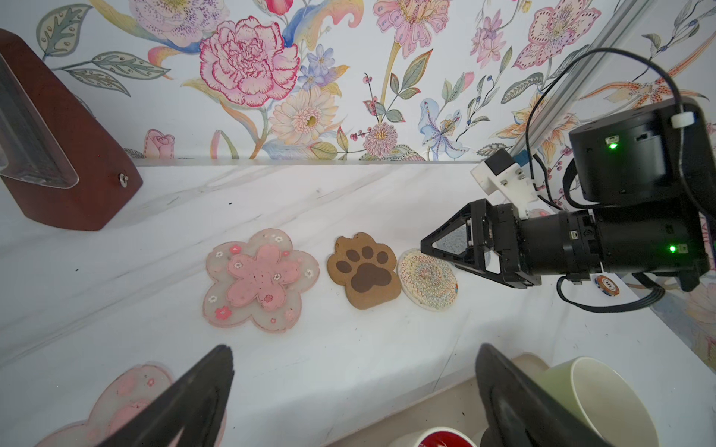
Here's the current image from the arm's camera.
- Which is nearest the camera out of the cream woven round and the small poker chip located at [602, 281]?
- the cream woven round
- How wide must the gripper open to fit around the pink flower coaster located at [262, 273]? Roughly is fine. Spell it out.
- fourteen centimetres
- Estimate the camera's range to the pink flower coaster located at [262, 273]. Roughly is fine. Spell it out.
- thirty-six centimetres
